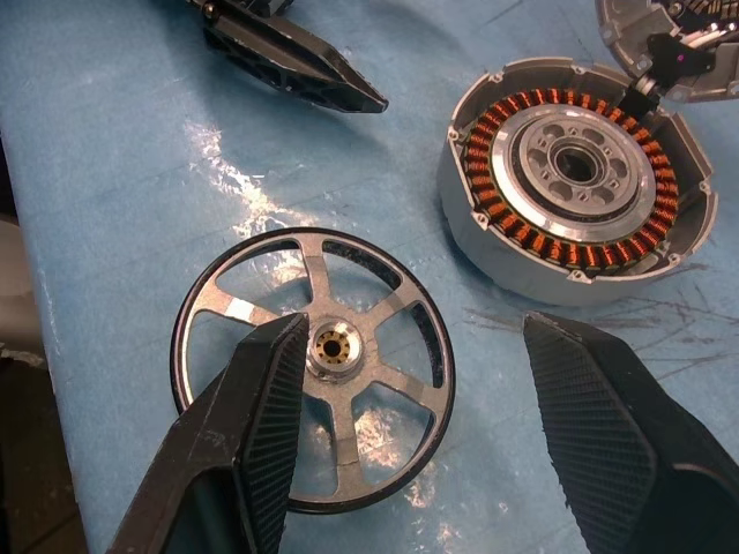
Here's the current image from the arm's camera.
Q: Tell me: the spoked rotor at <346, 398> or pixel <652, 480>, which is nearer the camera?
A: pixel <652, 480>
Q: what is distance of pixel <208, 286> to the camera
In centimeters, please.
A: around 14.6 cm
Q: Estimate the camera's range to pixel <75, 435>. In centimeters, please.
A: around 14.2 cm
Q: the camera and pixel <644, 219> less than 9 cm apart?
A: no
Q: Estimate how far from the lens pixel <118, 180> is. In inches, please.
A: around 7.1 in
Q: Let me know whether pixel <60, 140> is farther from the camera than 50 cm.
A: no
